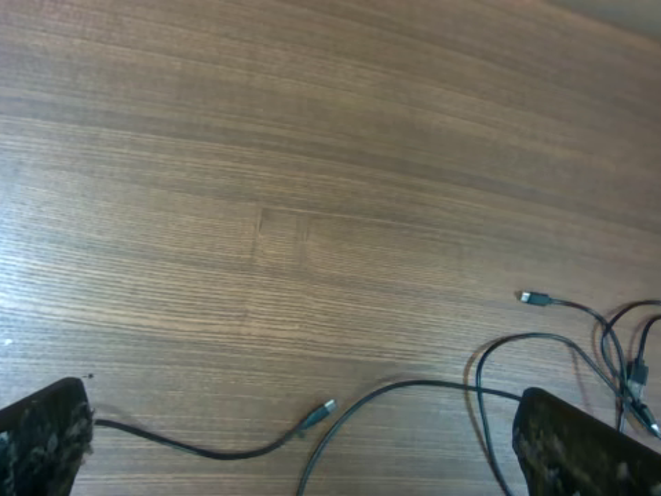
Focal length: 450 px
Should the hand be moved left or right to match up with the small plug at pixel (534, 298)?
The small plug at pixel (534, 298)? right.
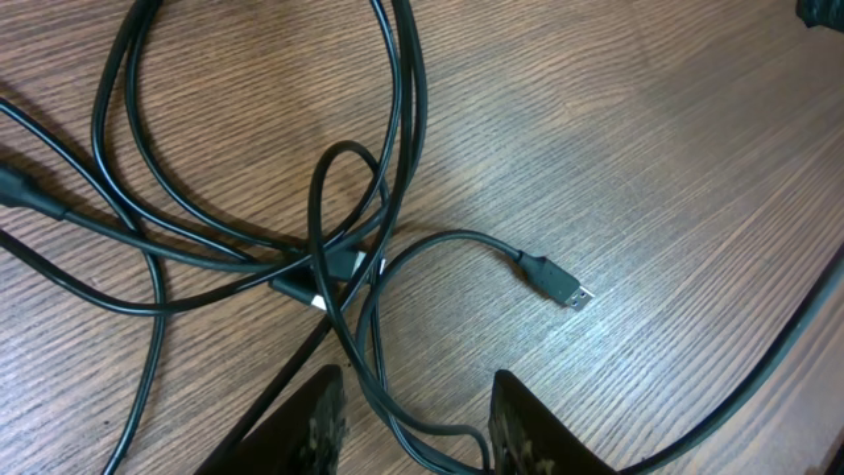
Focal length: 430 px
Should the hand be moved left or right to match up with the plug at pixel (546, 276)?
The plug at pixel (546, 276)? right.
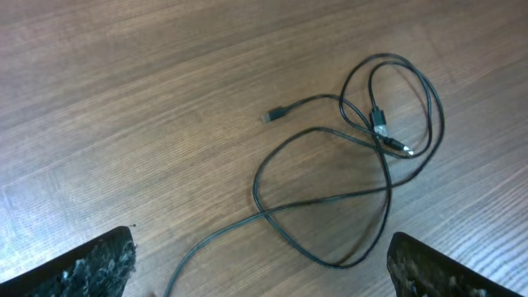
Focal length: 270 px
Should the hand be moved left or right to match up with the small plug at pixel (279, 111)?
The small plug at pixel (279, 111)? right.
